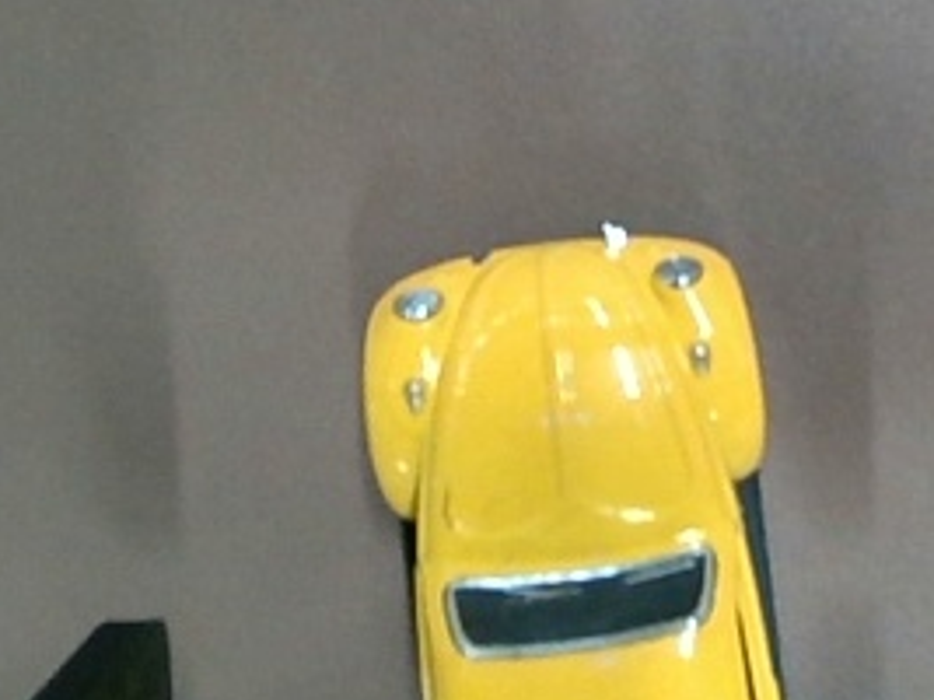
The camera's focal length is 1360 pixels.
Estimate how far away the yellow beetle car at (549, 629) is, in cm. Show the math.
Actual span ~ 3.8 cm
Edges: (418, 644), (766, 606)
Span in the image = sqrt((766 - 418)**2 + (644 - 606)**2) = 350 px
Depth = focal length * actual span / span in the image = 1360 * 3.8 / 350 = 14.8 cm
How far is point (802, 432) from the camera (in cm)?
17.7
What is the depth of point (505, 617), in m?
0.143
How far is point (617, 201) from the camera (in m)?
0.175
